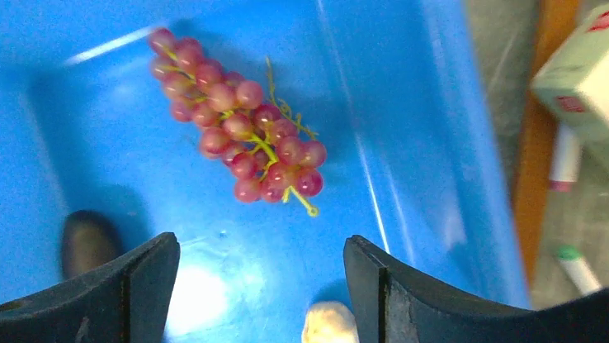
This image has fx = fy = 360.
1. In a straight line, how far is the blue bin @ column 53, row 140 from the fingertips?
224 millimetres
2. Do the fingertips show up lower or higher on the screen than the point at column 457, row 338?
higher
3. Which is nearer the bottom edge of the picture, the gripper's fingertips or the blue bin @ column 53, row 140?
the gripper's fingertips
